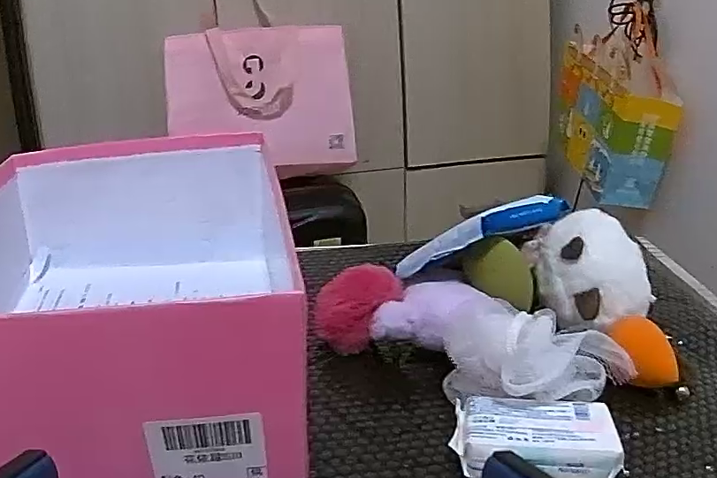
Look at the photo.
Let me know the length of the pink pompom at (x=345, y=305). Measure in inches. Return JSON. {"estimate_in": 2.4}
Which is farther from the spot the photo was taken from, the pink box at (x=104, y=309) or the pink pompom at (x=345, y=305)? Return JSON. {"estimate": "pink pompom"}
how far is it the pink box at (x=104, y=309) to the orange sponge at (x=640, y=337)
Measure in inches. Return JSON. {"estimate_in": 11.9}
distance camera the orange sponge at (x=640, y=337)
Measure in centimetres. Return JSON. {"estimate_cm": 34.8}
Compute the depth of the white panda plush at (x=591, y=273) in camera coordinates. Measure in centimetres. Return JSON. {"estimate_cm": 37.3}
